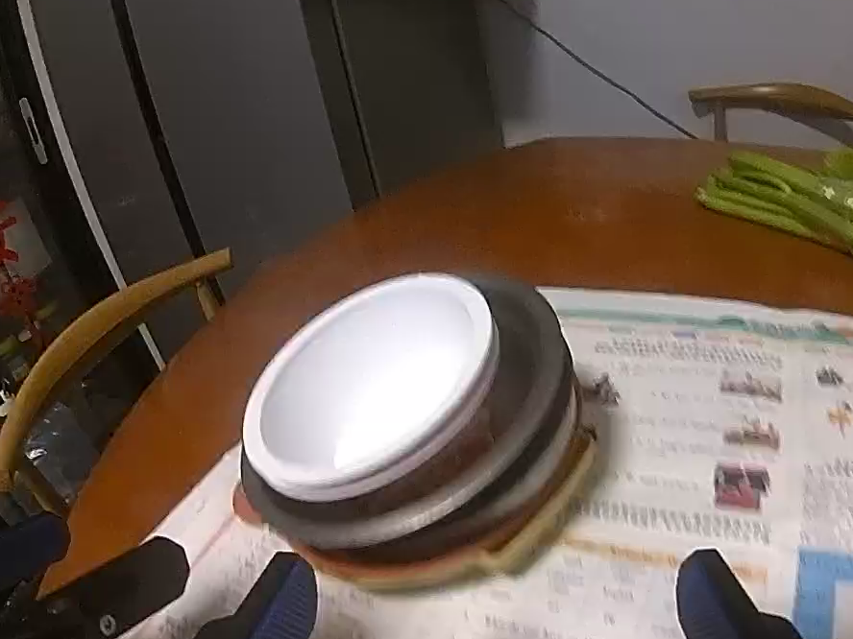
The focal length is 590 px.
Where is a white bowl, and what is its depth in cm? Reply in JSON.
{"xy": [392, 370], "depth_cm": 24.6}
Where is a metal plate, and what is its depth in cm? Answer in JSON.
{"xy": [531, 388], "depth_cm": 20.6}
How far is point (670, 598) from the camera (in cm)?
21.0
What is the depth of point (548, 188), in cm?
58.6
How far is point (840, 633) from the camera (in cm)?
18.0
